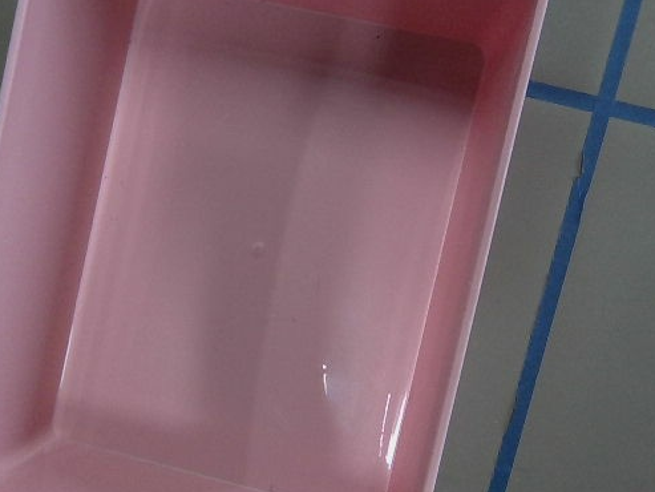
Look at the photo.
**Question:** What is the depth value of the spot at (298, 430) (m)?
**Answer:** 0.396

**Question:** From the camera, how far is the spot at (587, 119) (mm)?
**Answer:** 369

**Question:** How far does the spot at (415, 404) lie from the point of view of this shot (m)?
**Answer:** 0.362

